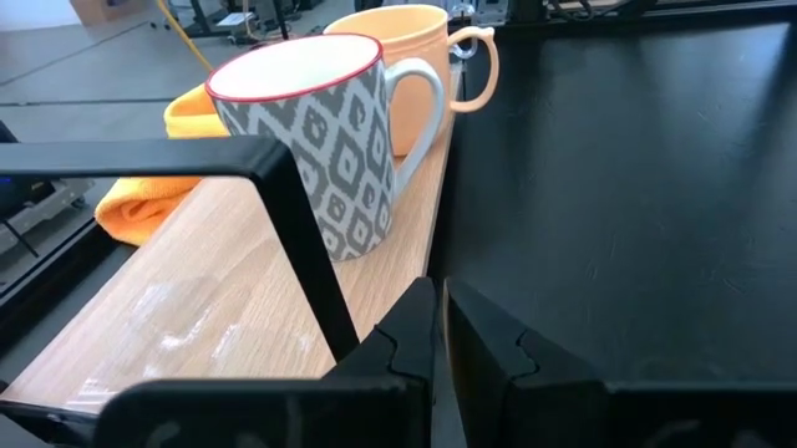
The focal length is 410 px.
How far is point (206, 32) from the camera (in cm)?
341.8
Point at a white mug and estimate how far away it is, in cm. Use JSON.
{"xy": [316, 137], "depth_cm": 16.8}
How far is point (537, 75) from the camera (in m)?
0.447
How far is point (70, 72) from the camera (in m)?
3.378
